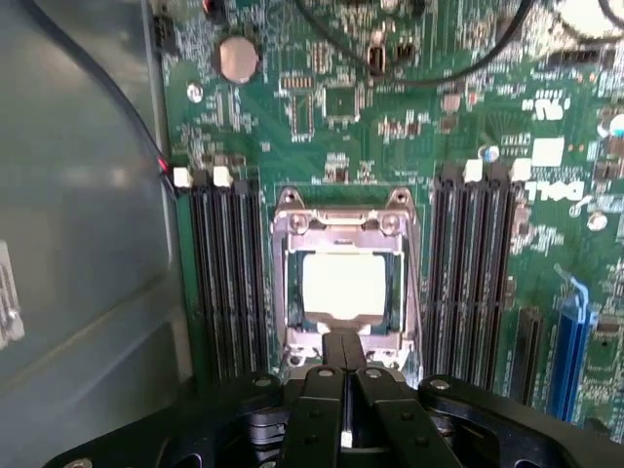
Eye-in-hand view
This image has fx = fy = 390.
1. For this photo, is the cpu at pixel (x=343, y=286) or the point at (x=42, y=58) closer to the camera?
The point at (x=42, y=58).
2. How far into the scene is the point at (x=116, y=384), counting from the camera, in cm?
Approx. 16.7 cm.
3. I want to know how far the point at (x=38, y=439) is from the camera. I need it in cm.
Approx. 12.5 cm.
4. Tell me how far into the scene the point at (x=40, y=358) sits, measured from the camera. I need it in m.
Approx. 0.125 m.
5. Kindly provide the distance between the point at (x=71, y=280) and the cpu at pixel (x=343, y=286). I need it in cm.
Approx. 12.2 cm.
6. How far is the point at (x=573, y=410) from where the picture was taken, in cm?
Approx. 21.1 cm.
